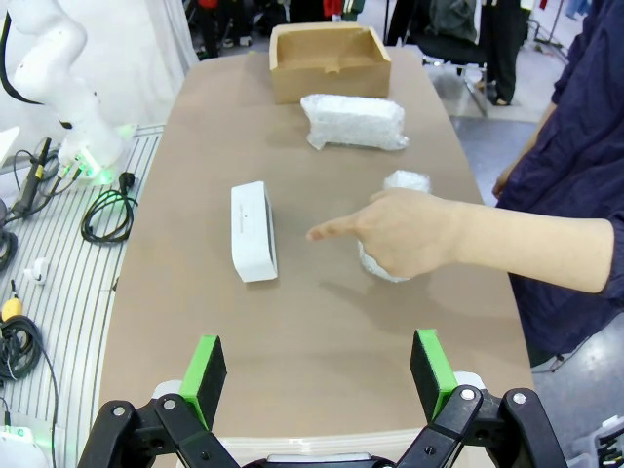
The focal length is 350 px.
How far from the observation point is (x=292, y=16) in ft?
5.172

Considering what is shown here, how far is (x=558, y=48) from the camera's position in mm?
2863

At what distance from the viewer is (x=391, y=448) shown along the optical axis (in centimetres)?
29.3

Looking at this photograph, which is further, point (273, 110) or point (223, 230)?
point (273, 110)

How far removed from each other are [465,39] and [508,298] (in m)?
2.103

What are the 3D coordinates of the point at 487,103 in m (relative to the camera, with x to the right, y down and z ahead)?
(1.214, -0.954, 2.138)

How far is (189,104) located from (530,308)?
813 millimetres

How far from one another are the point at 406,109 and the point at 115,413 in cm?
73.1

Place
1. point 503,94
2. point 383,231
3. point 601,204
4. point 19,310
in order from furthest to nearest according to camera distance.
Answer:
point 503,94
point 19,310
point 601,204
point 383,231

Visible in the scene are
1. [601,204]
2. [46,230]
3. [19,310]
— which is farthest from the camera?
[46,230]

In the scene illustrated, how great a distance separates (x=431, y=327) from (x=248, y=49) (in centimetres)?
277.1

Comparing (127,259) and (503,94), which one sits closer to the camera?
(127,259)

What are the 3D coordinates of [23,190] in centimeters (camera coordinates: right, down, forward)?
(-80.8, -14.2, 75.2)

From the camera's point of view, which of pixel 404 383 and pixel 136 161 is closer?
pixel 404 383

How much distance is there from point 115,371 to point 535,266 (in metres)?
0.532

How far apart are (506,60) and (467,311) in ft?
7.112

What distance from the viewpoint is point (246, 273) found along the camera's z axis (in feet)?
1.487

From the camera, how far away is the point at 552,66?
2.588m

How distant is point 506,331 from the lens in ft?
1.408

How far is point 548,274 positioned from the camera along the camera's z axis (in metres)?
0.296

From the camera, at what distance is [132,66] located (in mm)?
1566

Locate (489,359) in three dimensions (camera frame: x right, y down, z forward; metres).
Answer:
(0.233, 0.155, 0.412)

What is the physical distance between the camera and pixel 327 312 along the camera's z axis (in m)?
0.463
